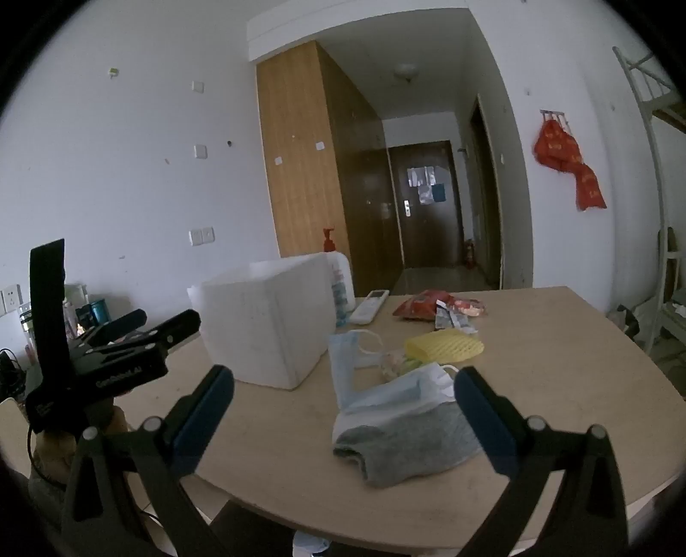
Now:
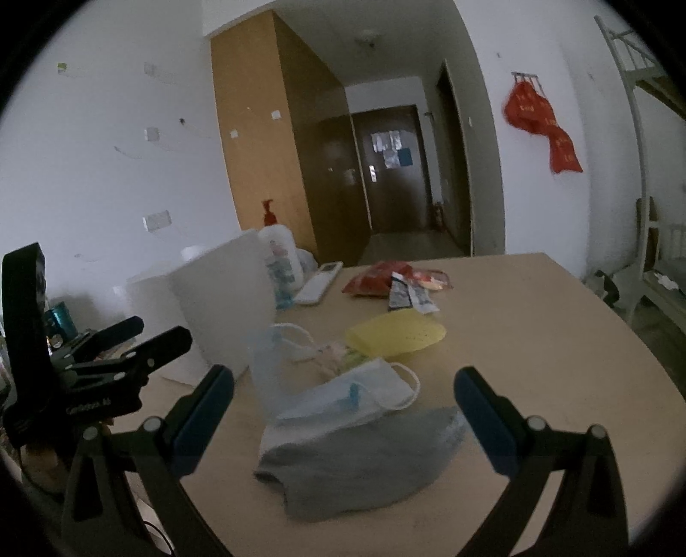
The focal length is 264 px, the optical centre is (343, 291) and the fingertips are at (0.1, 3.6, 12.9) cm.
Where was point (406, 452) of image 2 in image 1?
[459, 432]
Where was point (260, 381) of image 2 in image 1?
[338, 377]
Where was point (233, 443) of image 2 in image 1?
[304, 427]
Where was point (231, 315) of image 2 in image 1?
[305, 324]
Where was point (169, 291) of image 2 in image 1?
[263, 294]
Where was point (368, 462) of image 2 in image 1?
[430, 438]
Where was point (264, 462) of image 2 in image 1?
[341, 440]
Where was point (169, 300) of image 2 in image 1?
[261, 302]
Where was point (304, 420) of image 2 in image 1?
[375, 407]
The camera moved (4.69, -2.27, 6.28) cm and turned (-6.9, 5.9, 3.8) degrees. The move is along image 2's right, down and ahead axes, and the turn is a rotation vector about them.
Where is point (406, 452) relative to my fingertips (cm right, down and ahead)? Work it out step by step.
In image 1: (459, 432)
Lens distortion: large, but it has little effect on this depth
Without the rotation = (459, 432) rotated by (6.9, -5.9, -3.8) degrees = (430, 383)
Disparity in y = 383 − 452 = -69 px
Pixels from centre = 383 − 291 = 92 px
Depth = (focal length × move down − pixels from centre × move ahead) / disparity = (264 × (-2.27) − 92 × 6.28) / (-69) = (-599.28 − 577.76) / (-69) = -1177.04 / (-69) = 17.1 cm
Right of the camera ≈ 4.9 cm
Down from the camera ≈ 12.4 cm
From the fingertips = (right, down, depth) − fingertips = (4.9, 12.4, 17.1) − (0.1, 3.6, 12.9) = (4.8, 8.8, 4.2) cm
Between the fingers? no
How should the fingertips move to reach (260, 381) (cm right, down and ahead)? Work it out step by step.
In image 1: (338, 377)
Lens distortion: too large to triangulate
Depth by eye ≈ 22.6 cm
Right of the camera ≈ -7.8 cm
Down from the camera ≈ 8.4 cm
From the fingertips = (right, down, depth) − fingertips = (-7.8, 8.4, 22.6) − (0.1, 3.6, 12.9) = (-7.9, 4.8, 9.7) cm
Between the fingers? no
